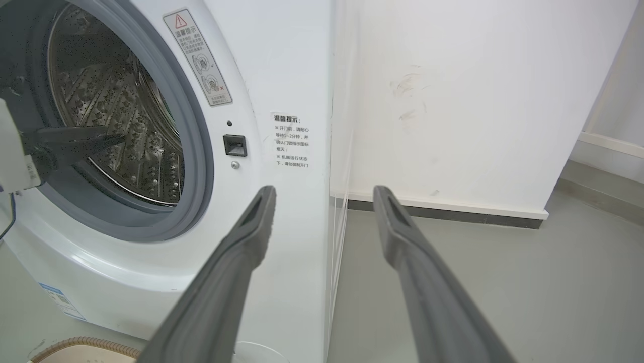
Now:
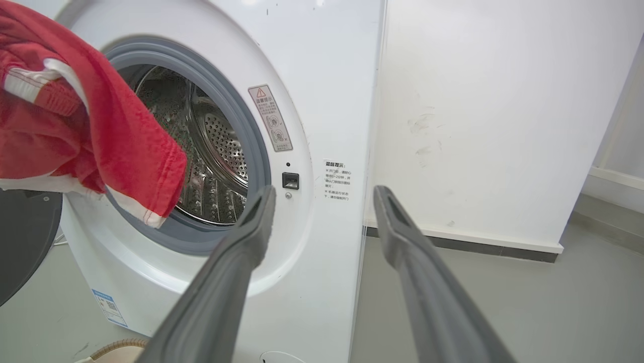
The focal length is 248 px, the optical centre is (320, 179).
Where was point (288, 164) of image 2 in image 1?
[229, 123]
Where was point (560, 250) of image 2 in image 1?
[545, 216]
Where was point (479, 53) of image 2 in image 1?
[468, 0]
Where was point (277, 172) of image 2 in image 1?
[217, 134]
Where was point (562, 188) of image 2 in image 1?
[551, 152]
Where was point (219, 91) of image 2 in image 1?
[125, 24]
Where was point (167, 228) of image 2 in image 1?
[108, 212]
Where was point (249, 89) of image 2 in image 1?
[165, 18]
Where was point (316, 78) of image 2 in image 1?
out of view
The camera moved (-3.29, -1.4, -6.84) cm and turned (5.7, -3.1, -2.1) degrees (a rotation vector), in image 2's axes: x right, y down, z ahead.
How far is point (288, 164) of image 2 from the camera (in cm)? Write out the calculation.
Match in image 1: (229, 123)
Lens distortion: small
With the camera's turn undone = (229, 123) rotated by (-5.7, 3.1, 2.1) degrees = (247, 146)
Shift in x = 247 − 288 = -41 px
Pixels from centre = 247 − 320 = -73 px
Depth = (focal length × move right − pixels from centre × move ahead) ÷ shift = (248 × (-3.29) − (-73) × (-6.84)) ÷ (-41) = (-815.92 − 499.32) ÷ (-41) = -1315.24 ÷ (-41) = 32.1 cm
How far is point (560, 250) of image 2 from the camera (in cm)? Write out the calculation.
Match in image 1: (545, 216)
Lens distortion: too large to triangulate
Depth ≈ 82.0 cm
